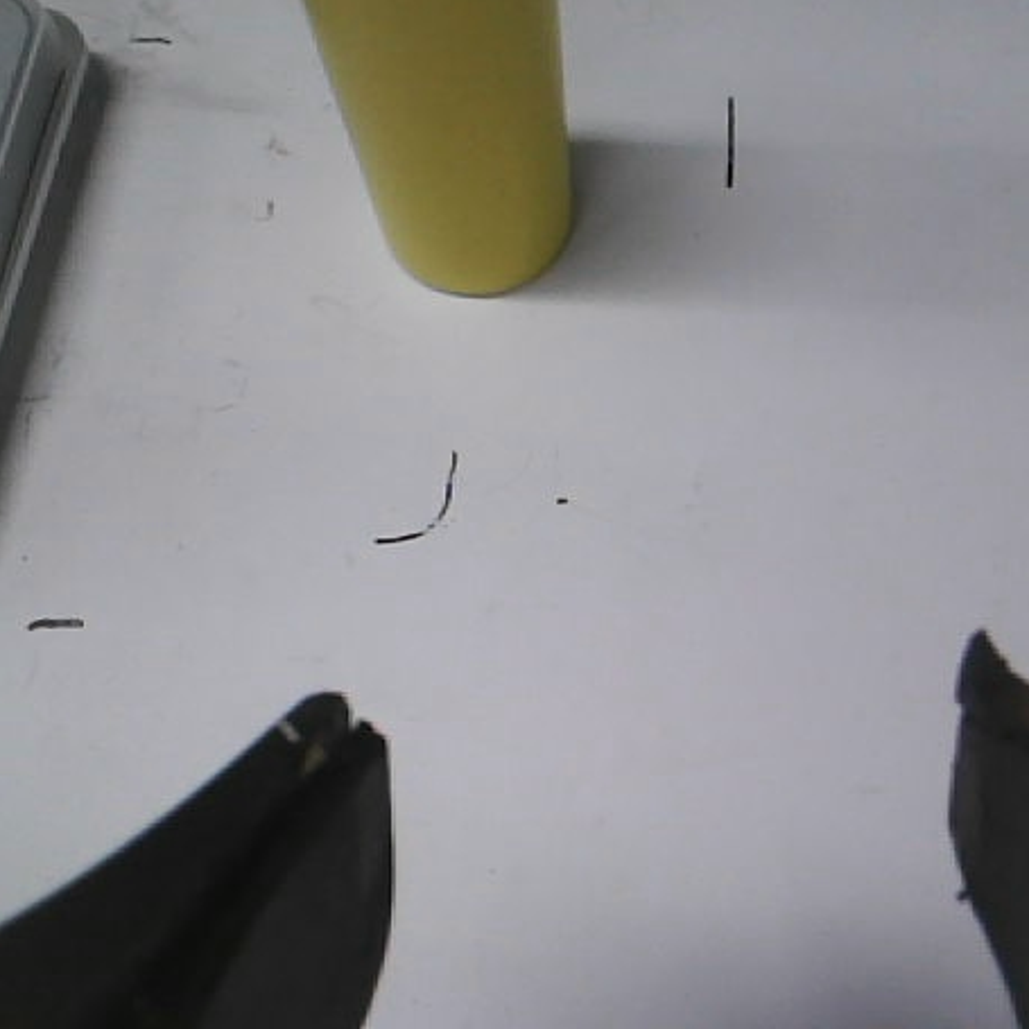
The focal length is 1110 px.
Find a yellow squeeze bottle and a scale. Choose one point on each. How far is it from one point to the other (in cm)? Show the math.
Yellow squeeze bottle: at (435, 32), depth ≈ 26.0 cm
Scale: at (3, 57), depth ≈ 35.1 cm
Offset in the image plane ≈ 15.4 cm
Depth offset = 35.1 - 26.0 = 9.1 cm
Total distance = √(offset in the image plane² + depth offset²) = √(15.4² + 9.1²) = 17.9 cm
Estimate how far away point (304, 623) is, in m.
0.323
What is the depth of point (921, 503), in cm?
34.1
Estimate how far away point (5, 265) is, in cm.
33.9
